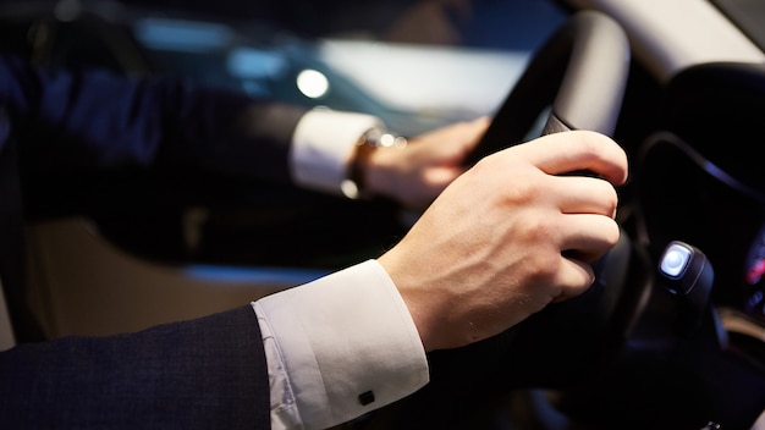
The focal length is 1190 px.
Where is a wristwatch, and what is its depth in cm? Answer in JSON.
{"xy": [363, 156], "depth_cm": 107.1}
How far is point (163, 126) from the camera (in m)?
1.131
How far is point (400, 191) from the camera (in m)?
1.039
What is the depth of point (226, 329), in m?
0.705
